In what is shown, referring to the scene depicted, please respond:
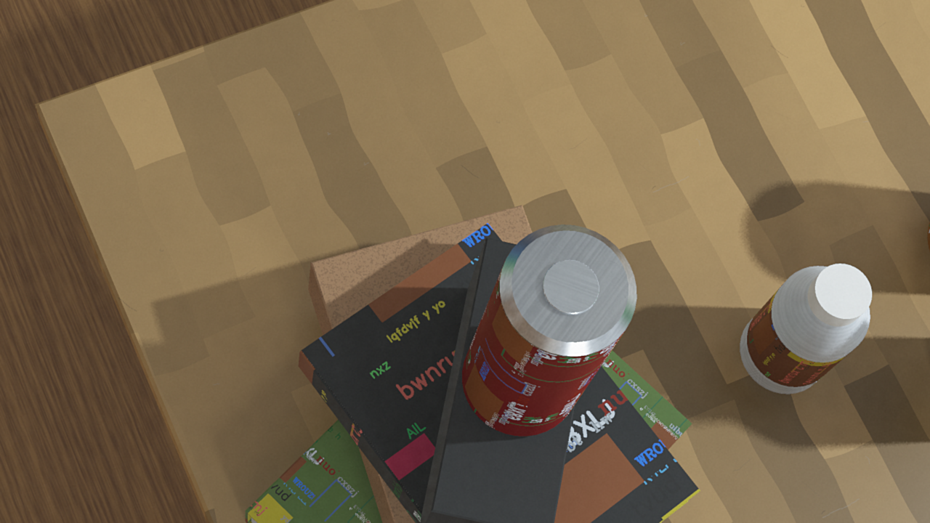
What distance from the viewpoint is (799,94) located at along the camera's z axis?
1.038 m

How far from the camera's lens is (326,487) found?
894mm

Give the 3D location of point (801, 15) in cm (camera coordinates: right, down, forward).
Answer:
(20.7, -15.2, 105.6)

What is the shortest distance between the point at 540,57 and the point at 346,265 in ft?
0.699

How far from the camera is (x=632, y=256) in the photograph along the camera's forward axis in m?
0.989

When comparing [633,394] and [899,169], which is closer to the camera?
[633,394]

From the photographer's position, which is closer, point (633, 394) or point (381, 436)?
point (381, 436)

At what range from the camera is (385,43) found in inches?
40.03

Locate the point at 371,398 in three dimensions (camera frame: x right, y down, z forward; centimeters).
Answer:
(-4.6, 6.7, 83.9)

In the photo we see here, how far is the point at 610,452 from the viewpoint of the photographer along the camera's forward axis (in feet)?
2.770

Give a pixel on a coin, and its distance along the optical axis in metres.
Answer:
(570, 287), 0.646 metres

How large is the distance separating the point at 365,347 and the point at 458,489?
120 mm

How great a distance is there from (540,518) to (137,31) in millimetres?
1193

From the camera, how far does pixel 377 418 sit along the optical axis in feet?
2.744

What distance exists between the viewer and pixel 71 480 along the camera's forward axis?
1657mm

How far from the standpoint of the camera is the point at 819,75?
1044 mm

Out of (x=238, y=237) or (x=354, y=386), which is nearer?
(x=354, y=386)

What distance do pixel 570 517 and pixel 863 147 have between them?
0.336 m

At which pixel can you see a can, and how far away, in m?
(540, 342), 0.642 m
